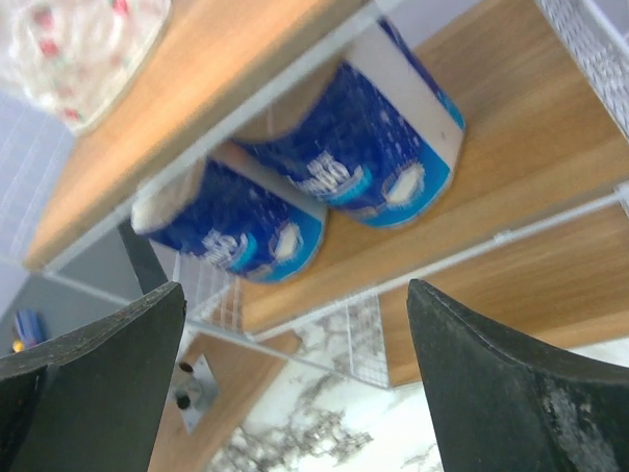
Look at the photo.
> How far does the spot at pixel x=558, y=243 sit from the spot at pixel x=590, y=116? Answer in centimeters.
25.2cm
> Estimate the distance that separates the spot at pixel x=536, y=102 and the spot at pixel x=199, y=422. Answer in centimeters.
69.2cm
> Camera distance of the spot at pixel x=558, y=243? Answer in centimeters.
43.2cm
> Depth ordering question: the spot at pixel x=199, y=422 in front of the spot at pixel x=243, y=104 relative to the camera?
No
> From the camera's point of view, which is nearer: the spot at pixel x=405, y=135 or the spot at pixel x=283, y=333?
The spot at pixel x=405, y=135
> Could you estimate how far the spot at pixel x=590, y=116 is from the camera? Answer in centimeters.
21.8cm
